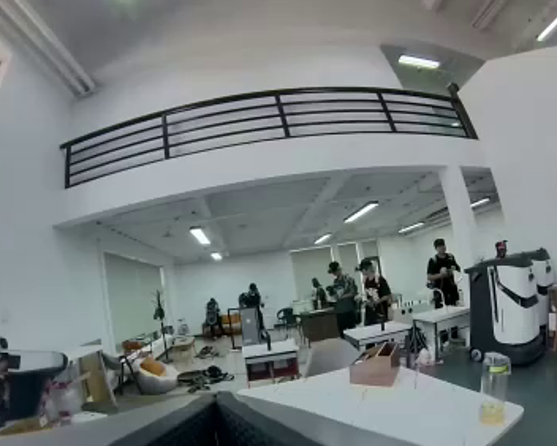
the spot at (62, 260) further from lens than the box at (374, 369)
yes
